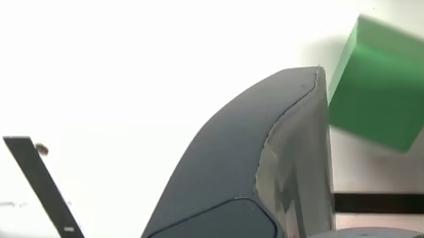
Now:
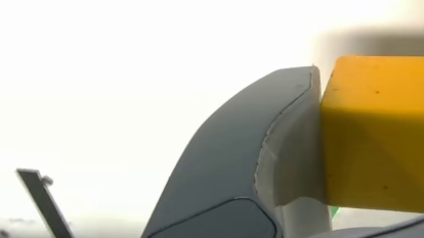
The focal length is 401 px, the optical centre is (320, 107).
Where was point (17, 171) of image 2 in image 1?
[5, 138]
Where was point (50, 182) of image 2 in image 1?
[45, 151]
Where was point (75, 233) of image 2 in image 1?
[75, 217]
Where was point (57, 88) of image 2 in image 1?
[50, 23]
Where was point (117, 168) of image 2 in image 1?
[125, 125]
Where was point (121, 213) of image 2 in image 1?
[131, 185]
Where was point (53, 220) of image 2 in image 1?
[50, 198]
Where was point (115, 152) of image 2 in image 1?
[122, 105]
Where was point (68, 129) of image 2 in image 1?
[64, 78]
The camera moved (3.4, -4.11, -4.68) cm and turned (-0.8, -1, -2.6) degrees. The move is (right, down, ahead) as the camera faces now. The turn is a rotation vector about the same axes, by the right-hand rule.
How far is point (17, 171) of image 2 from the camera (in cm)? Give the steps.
Match in image 1: (5, 138)
Lens distortion: too large to triangulate
Estimated depth ≈ 30.4 cm
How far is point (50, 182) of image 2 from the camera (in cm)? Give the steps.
Match in image 1: (45, 151)
Lens distortion: small
With the camera's turn undone = (45, 151) rotated by (0.8, 1, 2.6) degrees = (54, 133)
Shift in y = 133 − 182 = -49 px
Pixels from centre = 133 − 107 = 26 px
Depth = (focal length × move down − pixels from centre × move ahead) / shift = (401 × (-4.11) − 26 × (-4.68)) / (-49) = (-1648.11 − (-121.68)) / (-49) = -1526.43 / (-49) = 31.2 cm
